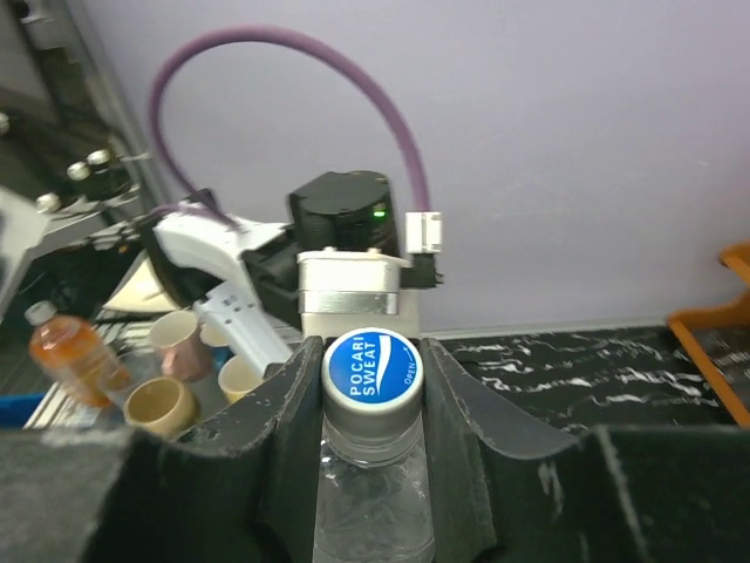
> A puck slides from the bottle @ 66,346 horizontally toward the right border of the image. Will it go over the image's central vertical line?
yes
> Swinging the camera right or left would put the bottle @ 66,346 closer to the centre of view. Which is it?
left
